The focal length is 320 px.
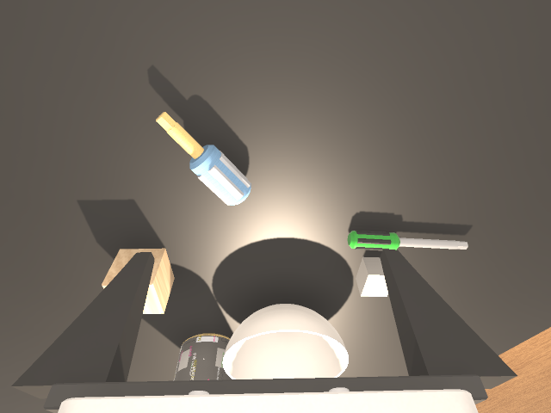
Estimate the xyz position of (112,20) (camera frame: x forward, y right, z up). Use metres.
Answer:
(0.185, -0.095, 0.108)

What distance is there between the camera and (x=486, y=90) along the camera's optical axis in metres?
0.214

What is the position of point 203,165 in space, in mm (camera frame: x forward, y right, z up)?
(216, -49, 28)

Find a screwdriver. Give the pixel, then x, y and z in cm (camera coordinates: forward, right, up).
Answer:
[209, 164], at (21.7, -4.5, 2.9)

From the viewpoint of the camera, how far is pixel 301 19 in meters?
0.186

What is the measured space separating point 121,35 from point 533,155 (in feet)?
0.991

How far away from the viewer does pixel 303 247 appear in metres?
0.300

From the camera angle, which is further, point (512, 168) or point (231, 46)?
point (512, 168)

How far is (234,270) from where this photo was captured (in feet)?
1.044

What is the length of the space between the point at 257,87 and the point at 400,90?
3.76 inches

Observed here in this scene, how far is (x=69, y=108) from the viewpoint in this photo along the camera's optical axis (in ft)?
0.707

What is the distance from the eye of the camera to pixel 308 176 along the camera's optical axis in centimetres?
25.2

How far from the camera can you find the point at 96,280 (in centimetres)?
32.3

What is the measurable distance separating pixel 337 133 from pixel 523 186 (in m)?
0.166

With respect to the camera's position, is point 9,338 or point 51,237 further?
point 9,338

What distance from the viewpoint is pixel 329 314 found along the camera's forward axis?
1.205 feet

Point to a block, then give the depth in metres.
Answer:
[157, 279], 0.276 metres

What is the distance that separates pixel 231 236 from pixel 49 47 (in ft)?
0.605

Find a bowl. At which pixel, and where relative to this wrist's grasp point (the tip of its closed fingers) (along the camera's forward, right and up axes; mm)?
(285, 346), offset (264, 15, -152)

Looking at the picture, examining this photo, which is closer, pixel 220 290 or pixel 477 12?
pixel 477 12
